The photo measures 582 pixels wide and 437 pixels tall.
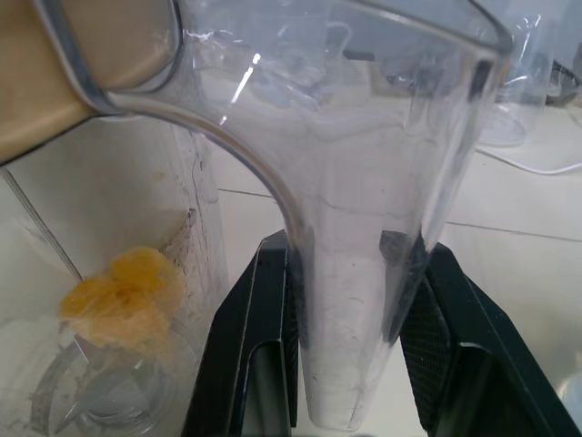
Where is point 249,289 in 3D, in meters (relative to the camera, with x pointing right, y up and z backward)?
(-0.007, -0.013, -0.067)

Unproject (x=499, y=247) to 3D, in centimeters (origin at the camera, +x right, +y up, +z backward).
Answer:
(16.0, -2.1, -26.8)

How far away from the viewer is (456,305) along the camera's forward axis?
0.209 feet

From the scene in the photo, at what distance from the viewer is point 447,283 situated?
68 mm

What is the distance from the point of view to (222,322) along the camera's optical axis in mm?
62

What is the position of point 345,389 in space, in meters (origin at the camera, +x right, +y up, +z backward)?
(0.014, -0.040, -0.085)

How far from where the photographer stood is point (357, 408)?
3.75 inches

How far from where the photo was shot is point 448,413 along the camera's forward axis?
0.06 metres

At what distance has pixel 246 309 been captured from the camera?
6.4 centimetres

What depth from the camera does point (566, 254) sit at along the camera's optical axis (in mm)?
267

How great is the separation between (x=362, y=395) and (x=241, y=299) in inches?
1.87

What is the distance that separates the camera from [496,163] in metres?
0.35

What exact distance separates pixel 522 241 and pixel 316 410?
9.91 inches

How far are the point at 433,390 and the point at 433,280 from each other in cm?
1.9

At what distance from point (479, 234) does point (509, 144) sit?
0.16 meters

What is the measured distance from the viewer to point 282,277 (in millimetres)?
69
